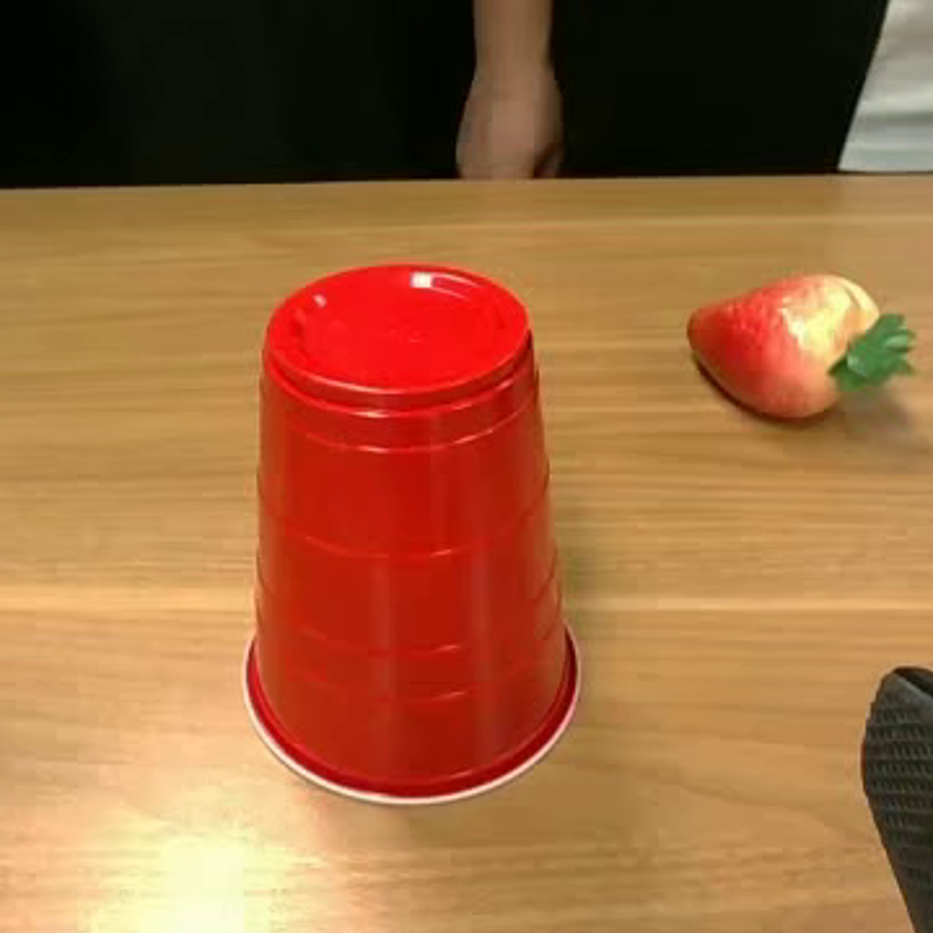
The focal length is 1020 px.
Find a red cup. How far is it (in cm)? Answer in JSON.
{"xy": [410, 656], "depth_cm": 23.7}
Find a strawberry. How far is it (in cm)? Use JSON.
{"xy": [802, 340], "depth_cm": 36.5}
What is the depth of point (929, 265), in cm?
49.3
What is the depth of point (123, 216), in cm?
58.5
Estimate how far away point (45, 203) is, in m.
0.60
